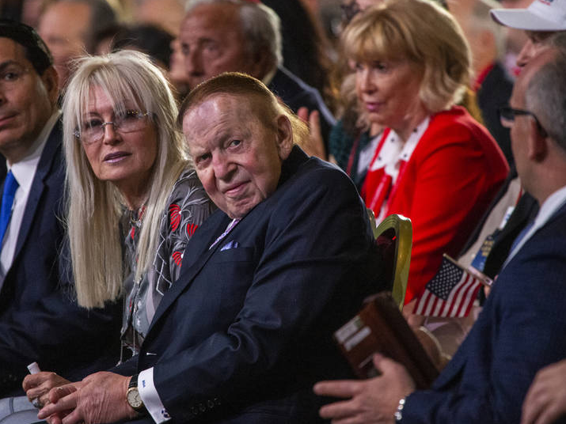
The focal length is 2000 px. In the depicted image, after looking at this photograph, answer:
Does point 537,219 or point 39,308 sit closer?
point 537,219

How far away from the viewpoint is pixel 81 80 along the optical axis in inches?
237

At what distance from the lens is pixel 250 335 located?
466cm

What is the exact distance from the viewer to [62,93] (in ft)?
21.3

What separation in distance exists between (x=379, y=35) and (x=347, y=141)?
1309 millimetres

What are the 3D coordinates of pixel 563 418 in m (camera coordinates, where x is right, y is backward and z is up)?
(0.50, -3.60, -0.37)

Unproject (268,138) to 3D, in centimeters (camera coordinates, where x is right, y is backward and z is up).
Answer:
(-4, -504, 19)

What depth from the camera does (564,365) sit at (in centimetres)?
344

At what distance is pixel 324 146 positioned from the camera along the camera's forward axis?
8480 mm

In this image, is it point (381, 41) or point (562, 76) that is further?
point (381, 41)

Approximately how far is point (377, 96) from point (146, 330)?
5.33ft

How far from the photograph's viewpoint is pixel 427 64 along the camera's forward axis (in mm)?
6895

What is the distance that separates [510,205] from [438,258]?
37 centimetres

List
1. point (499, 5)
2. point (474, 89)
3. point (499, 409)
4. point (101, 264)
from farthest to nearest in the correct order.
point (499, 5) → point (474, 89) → point (101, 264) → point (499, 409)

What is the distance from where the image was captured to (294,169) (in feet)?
16.7

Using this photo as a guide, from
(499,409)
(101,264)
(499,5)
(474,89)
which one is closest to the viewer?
(499,409)

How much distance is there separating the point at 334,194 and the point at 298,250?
0.63 ft

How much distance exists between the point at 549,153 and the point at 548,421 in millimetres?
663

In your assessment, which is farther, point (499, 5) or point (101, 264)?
point (499, 5)

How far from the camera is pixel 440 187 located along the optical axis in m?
6.55

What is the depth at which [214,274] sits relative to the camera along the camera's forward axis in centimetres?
498

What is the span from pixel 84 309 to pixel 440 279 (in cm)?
126

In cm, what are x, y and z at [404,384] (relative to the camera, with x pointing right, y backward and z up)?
(25, -408, -35)
